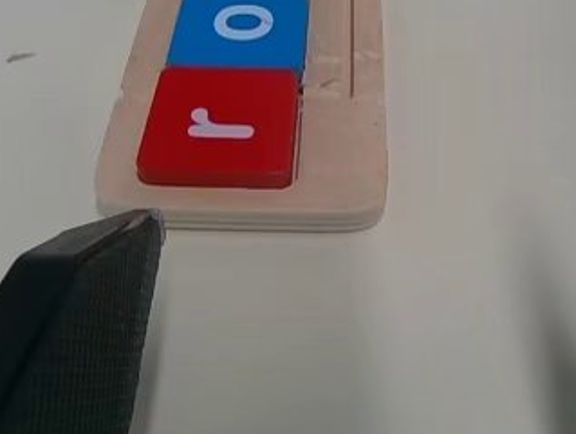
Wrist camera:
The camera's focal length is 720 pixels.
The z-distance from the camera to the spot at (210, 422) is 14.3 cm.
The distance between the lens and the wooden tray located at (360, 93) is 18.6 cm.
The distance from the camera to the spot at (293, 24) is 19.3 cm.
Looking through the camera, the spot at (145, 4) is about 22.1 cm away.
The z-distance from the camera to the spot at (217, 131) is 17.1 cm.
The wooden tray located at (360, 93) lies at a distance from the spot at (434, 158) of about 2.6 cm.
